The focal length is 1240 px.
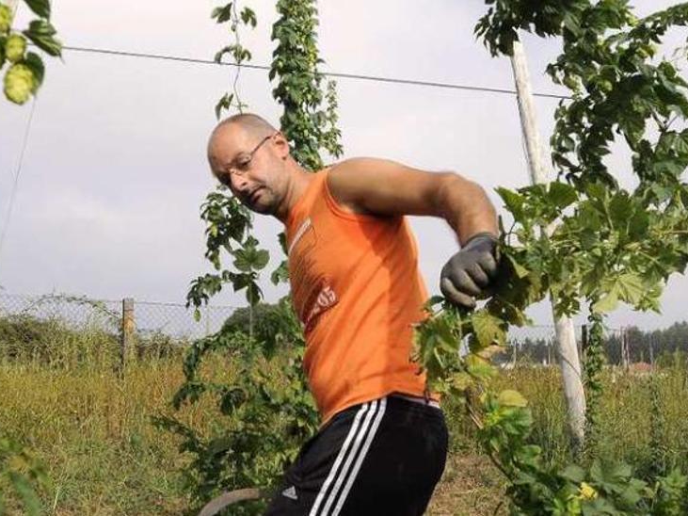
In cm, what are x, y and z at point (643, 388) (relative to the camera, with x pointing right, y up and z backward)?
(267, -116, -1116)

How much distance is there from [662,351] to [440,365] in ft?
35.6

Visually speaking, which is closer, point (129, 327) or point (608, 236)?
point (608, 236)

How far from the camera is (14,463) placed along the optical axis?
2.41 meters

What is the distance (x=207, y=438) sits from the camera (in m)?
9.03

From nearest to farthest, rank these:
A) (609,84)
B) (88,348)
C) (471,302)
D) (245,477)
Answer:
1. (471,302)
2. (609,84)
3. (245,477)
4. (88,348)

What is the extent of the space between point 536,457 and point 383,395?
2.76ft

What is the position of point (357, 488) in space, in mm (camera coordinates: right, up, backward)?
(30, -535, -2883)

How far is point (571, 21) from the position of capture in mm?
4046

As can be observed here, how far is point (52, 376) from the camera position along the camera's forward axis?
974 cm

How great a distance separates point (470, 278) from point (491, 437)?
69 cm

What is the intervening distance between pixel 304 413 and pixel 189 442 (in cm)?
61

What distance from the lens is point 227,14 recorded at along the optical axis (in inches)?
278

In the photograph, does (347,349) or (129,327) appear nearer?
(347,349)

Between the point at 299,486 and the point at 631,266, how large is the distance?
941 millimetres

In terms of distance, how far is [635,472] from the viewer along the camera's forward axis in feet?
28.0

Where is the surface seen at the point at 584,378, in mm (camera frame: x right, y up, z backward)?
(1890, -942, -9794)

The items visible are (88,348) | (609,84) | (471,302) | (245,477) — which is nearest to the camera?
(471,302)

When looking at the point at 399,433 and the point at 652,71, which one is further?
the point at 652,71

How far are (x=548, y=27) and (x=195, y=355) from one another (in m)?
2.98

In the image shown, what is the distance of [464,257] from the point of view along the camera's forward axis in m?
2.62

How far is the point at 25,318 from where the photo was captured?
37.4 feet

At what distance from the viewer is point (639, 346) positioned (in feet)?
58.4
